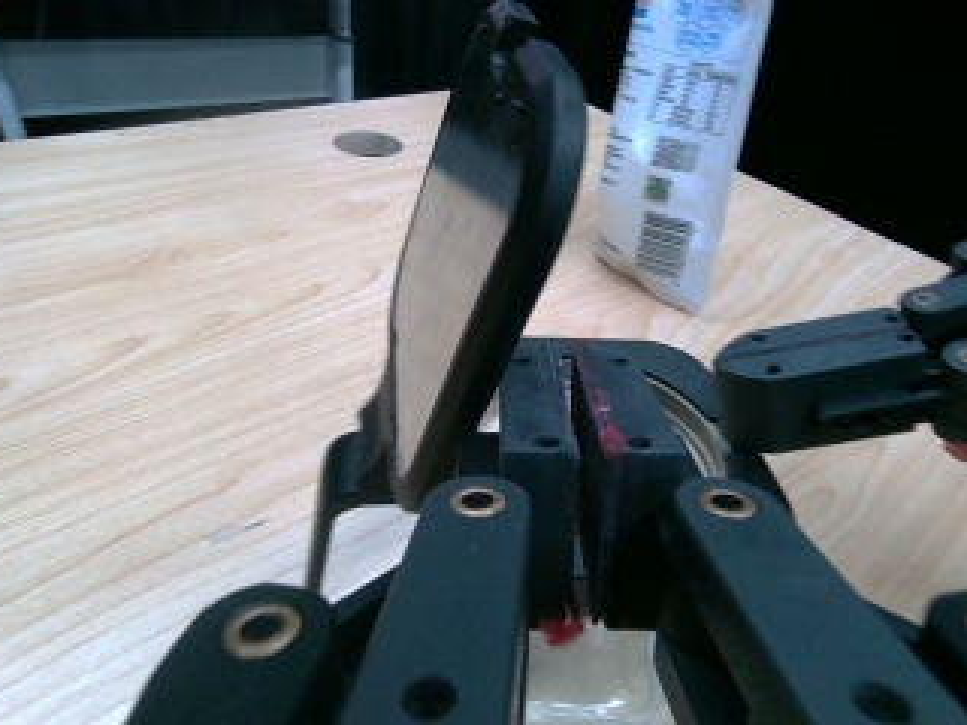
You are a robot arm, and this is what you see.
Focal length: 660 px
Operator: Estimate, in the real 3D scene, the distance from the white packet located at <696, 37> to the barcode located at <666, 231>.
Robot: 0.089 metres
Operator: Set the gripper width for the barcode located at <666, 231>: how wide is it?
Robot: 0.025 metres
